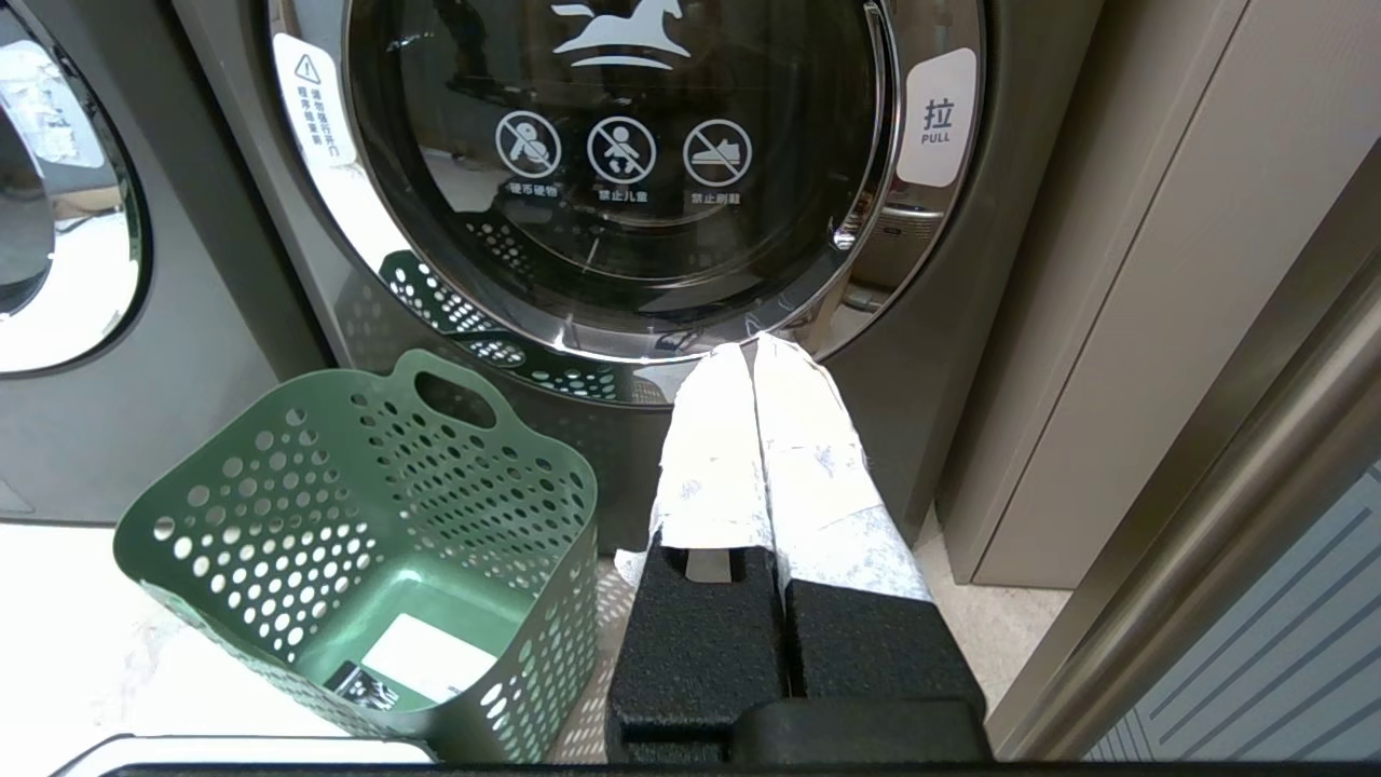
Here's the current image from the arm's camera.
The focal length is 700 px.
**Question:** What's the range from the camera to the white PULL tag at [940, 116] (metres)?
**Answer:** I'd say 0.505 metres.

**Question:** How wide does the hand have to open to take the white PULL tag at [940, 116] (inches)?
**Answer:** My estimate is 1.9 inches.

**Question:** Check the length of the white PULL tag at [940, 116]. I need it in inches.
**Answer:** Around 3.8 inches long.

